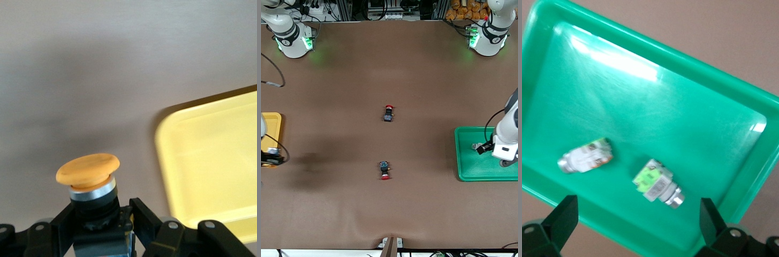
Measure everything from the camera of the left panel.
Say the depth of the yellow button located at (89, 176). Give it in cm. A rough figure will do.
12 centimeters

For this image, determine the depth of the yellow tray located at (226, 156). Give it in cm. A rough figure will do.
32 centimeters

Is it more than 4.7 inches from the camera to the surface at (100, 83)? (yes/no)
Yes

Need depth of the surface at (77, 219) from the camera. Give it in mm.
128 millimeters

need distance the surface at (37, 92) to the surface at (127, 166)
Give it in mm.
164 millimeters

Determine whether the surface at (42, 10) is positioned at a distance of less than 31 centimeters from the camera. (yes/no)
Yes

